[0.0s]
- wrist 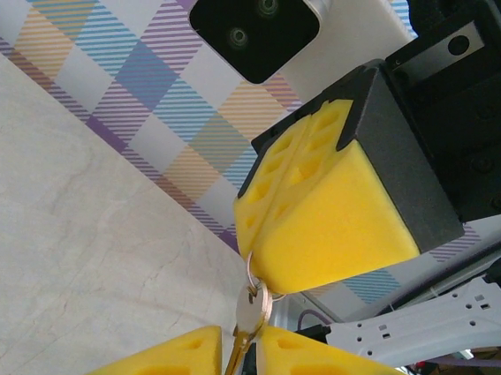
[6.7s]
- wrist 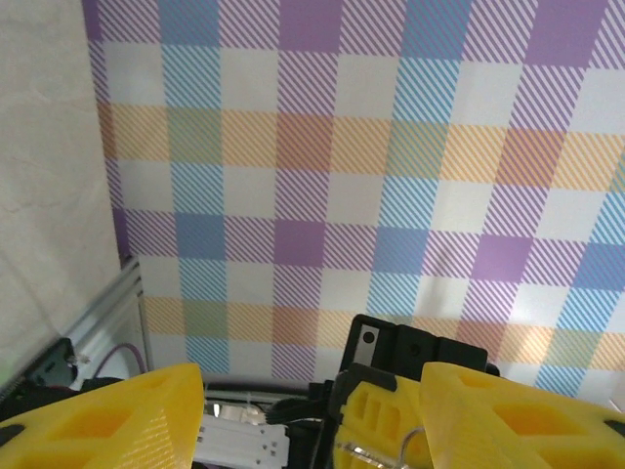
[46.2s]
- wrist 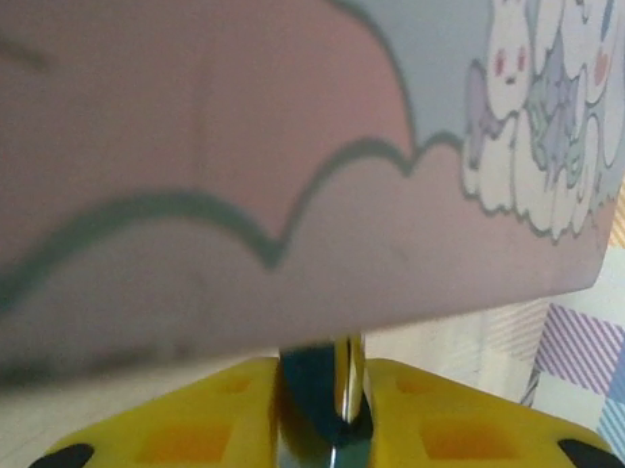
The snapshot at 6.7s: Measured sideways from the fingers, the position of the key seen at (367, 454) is 0.8 in to the right.
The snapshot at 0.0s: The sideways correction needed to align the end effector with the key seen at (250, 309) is 0.1 in to the right.
